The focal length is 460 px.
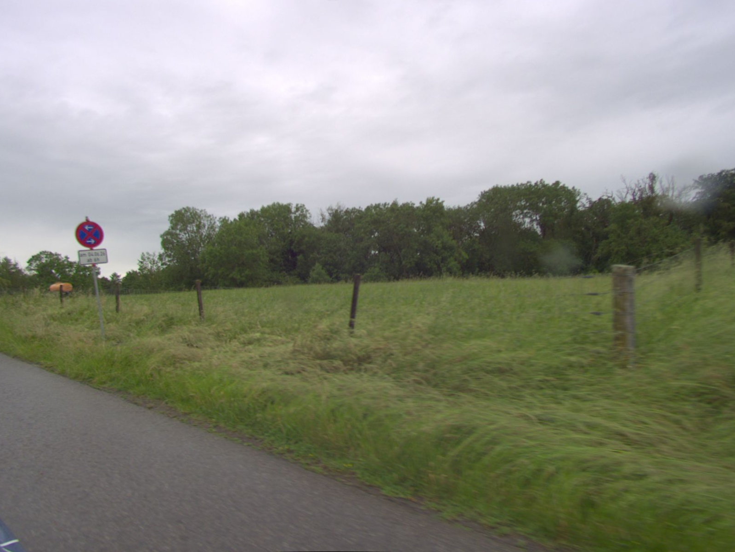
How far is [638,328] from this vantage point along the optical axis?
496 cm

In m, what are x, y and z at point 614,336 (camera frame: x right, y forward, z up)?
(2.55, 4.95, -0.60)

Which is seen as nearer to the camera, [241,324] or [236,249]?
[241,324]

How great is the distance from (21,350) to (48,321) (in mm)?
3123

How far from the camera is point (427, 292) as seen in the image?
42.2ft

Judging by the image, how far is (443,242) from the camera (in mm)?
81113

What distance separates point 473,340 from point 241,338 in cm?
414

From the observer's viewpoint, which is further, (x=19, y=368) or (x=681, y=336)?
(x=19, y=368)

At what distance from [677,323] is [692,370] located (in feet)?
5.17

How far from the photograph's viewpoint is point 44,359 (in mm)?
8743

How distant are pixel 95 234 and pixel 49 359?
109 inches

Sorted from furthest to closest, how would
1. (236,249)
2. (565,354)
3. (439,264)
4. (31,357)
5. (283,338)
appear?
(439,264) → (236,249) → (31,357) → (283,338) → (565,354)

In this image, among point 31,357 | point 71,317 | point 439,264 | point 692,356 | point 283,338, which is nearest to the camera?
point 692,356

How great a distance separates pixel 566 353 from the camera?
4.86 meters

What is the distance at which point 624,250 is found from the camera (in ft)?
241

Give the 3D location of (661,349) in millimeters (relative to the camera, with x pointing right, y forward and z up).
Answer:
(3089, 5079, -752)

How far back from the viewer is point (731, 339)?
4.94 meters

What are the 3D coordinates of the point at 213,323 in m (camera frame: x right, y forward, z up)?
(-3.20, 9.33, -0.96)

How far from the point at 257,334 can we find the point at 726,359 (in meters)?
6.18

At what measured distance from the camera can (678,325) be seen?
5.30 m

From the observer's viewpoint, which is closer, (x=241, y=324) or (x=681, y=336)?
(x=681, y=336)

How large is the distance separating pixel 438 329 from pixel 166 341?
5.15 meters

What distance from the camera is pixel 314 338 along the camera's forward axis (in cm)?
728
